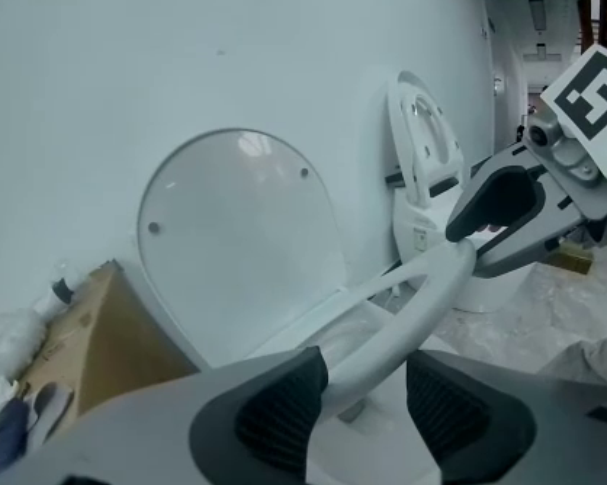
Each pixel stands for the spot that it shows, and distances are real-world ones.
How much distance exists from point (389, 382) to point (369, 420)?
10.9cm

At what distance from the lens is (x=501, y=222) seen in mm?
163

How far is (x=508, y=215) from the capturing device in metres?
0.16

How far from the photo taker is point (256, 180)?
1.221 feet

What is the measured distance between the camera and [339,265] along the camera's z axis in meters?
0.49

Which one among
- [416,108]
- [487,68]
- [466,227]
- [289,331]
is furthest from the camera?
[487,68]

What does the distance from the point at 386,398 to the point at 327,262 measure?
376 millimetres

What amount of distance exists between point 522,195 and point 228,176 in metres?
0.39

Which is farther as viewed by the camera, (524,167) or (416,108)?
(416,108)

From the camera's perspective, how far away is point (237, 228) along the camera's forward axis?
36.9 centimetres

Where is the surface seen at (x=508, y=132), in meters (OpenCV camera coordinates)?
(3.103, -1.785, 2.234)

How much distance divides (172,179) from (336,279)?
0.37 meters

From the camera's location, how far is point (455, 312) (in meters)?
0.74

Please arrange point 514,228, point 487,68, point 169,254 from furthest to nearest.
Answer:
point 487,68, point 169,254, point 514,228

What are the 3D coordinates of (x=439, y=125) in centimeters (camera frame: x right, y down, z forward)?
(56.0, -51.7, 75.2)

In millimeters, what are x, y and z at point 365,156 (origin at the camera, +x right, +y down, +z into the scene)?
(225, -334, 779)

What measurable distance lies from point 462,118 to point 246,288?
5.823ft

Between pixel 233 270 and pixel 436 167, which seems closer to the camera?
pixel 233 270

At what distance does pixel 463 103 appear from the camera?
1.16m

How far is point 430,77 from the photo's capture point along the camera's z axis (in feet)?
2.92

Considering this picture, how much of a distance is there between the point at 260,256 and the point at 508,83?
4275 millimetres

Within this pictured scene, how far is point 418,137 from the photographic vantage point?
2.131 ft

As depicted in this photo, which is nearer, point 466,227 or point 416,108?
point 466,227
